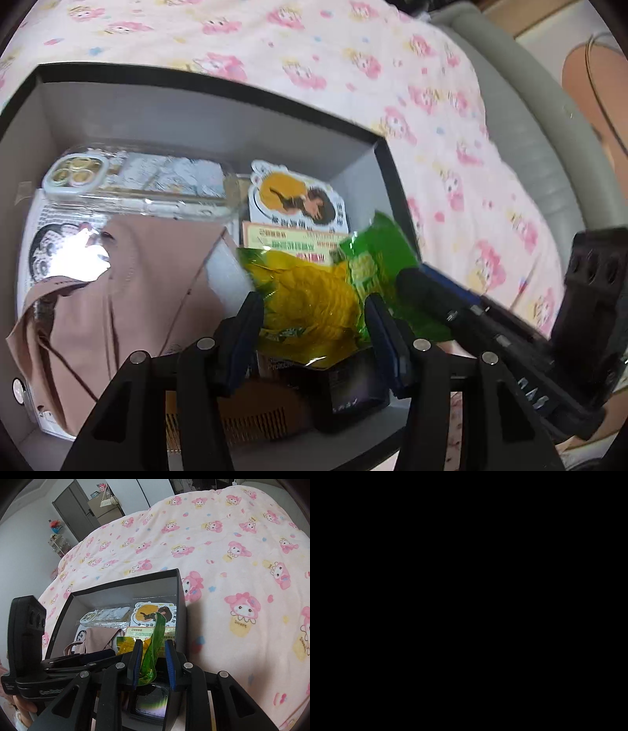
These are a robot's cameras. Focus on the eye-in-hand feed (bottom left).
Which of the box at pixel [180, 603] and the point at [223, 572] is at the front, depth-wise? box at pixel [180, 603]
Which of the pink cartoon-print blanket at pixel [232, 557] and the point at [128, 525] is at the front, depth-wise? pink cartoon-print blanket at pixel [232, 557]
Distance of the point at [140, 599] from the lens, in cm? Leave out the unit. 24.3
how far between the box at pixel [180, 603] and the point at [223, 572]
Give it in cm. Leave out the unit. 17.8
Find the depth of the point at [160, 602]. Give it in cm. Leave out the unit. 22.7
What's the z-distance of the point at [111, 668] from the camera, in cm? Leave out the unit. 7.1
